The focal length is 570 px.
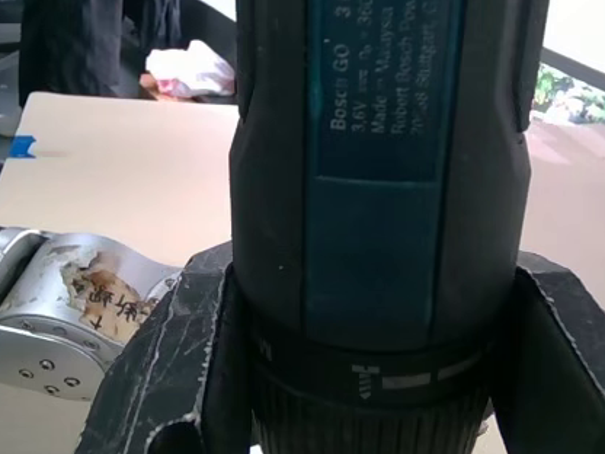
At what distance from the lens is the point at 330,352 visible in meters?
0.070

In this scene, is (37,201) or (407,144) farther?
(37,201)

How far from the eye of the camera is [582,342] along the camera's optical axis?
0.063 m

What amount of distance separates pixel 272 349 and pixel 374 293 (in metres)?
0.017

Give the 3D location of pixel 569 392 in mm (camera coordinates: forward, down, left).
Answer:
(63, 18, -29)

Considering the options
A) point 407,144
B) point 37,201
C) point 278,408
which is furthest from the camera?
point 37,201

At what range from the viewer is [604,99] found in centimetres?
88.3

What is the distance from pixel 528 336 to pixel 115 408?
0.050 m

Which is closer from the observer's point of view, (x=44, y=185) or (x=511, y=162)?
(x=511, y=162)

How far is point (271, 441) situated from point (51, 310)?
0.153 meters

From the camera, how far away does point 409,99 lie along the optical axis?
58 mm

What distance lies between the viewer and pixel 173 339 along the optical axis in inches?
2.61

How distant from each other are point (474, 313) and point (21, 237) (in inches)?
8.08

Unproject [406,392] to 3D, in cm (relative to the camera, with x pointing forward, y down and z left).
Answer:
(7.2, 2.0, -1.3)

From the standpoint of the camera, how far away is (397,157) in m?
0.060

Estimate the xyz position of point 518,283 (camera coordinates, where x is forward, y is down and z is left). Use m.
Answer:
(0.078, 0.008, -0.030)

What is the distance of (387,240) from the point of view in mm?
63

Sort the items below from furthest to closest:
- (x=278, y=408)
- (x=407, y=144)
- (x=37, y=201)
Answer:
(x=37, y=201) > (x=278, y=408) > (x=407, y=144)

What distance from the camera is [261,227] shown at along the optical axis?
6.8 cm

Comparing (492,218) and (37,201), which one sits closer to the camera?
(492,218)

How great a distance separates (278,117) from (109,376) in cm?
3.4

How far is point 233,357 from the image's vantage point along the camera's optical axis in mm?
73
